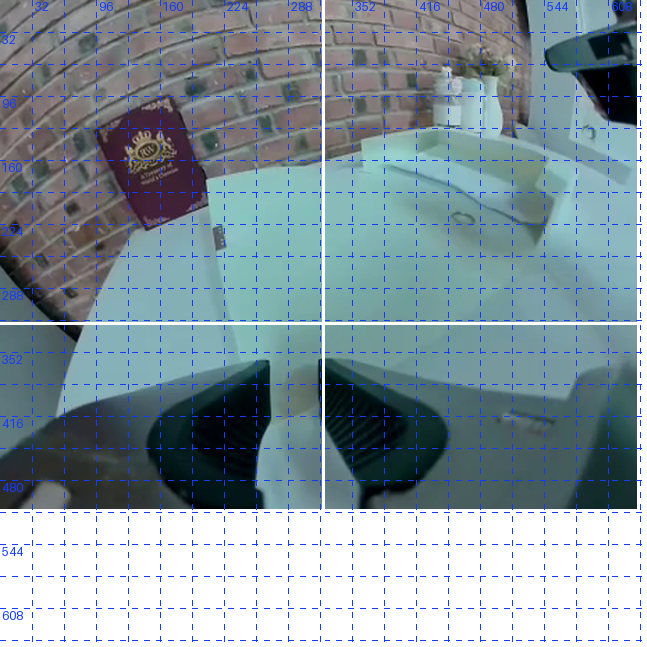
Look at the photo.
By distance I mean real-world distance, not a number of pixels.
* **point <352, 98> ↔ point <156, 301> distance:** 0.57 metres.
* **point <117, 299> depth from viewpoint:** 0.20 metres.
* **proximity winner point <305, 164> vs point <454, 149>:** Point <454, 149>.
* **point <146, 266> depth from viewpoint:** 0.25 metres.
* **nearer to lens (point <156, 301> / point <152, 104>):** Point <156, 301>.
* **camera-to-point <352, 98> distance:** 0.44 metres.
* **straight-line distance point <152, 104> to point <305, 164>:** 0.34 metres.
